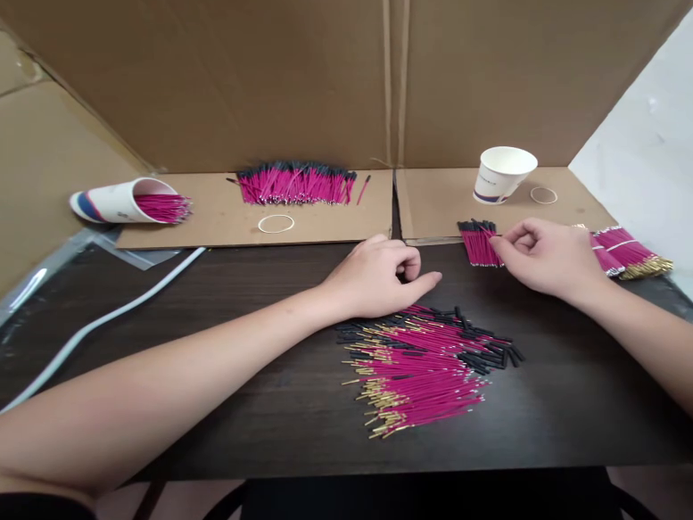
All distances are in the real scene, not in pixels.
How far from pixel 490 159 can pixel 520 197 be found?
0.115 m

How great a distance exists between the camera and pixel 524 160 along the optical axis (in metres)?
0.338

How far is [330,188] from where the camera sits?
0.450 m

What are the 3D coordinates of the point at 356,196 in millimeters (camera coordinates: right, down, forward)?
(17, -128, 441)

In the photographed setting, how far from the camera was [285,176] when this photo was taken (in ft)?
1.496

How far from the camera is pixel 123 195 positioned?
397 mm

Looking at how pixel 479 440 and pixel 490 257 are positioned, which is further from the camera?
pixel 490 257

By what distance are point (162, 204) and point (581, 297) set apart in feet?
1.764

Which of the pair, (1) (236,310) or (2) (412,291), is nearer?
(2) (412,291)

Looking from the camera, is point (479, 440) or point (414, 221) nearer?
point (479, 440)

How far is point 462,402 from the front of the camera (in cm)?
24.4

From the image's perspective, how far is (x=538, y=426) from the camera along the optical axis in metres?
0.223

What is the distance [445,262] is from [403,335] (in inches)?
5.41

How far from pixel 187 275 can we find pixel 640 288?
1.906ft

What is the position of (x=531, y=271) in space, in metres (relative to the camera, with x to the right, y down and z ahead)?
(0.192, 0.016, 0.265)

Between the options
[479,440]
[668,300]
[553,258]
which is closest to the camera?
[479,440]

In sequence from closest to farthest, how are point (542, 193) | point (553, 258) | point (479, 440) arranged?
point (479, 440) → point (553, 258) → point (542, 193)

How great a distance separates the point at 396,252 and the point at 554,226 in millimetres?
170

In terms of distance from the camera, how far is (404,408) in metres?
0.249

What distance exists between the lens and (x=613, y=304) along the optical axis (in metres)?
0.220

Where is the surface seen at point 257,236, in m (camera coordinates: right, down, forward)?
(-0.116, -0.041, 0.413)

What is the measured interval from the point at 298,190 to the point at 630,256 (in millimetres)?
458

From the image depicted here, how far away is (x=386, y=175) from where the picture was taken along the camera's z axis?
1.537 ft
